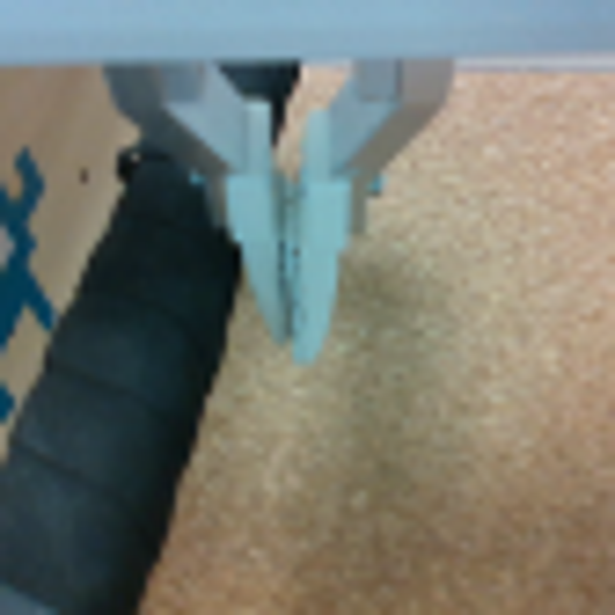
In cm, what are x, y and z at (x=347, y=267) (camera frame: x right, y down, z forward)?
(1.5, -1.9, 34.7)

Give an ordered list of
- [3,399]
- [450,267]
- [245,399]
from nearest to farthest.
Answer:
1. [3,399]
2. [245,399]
3. [450,267]

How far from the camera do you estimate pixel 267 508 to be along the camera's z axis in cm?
28.3

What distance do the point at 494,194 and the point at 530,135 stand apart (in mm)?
45

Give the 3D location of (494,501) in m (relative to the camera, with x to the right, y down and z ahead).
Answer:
(0.064, 0.069, 0.277)

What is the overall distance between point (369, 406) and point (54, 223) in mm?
143

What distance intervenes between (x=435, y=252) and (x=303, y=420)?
10.2 cm

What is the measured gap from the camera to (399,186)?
1.230 ft

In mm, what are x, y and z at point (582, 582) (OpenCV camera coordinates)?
(88, 91, 258)

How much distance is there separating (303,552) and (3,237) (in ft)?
0.483

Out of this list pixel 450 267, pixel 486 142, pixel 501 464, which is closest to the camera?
pixel 501 464

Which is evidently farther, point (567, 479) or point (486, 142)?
point (486, 142)

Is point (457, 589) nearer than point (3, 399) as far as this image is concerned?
No

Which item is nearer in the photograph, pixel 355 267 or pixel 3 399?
pixel 3 399

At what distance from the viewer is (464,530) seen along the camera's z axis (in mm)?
271

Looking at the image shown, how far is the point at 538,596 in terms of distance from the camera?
0.256m

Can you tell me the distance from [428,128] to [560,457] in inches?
7.42

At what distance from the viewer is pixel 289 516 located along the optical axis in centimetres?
28.0

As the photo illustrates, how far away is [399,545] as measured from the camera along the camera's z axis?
27.0 cm

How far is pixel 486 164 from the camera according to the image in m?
0.378

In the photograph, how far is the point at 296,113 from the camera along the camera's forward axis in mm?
412

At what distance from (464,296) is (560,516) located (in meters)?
0.101

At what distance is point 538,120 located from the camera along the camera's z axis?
392mm
